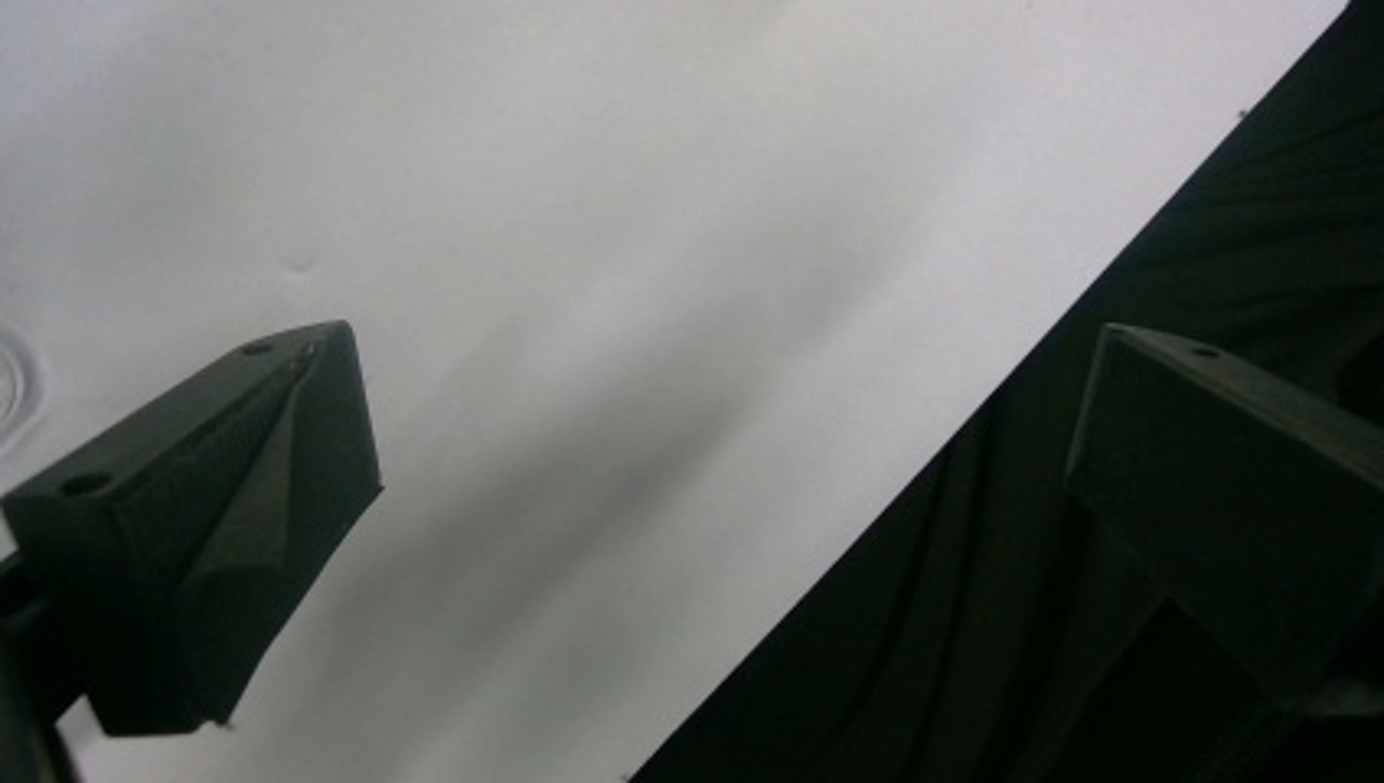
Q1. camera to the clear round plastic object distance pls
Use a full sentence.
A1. The estimated depth of the clear round plastic object from the camera is 10.5 cm.

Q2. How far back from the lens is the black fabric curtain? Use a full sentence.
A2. By my estimate, the black fabric curtain is 22.6 cm from the camera.

